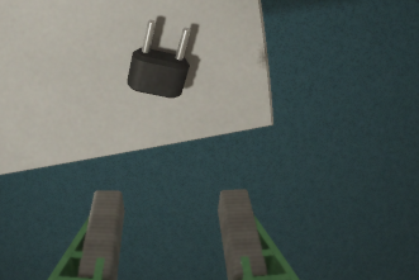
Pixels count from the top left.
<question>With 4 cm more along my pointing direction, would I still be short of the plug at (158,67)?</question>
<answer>yes</answer>
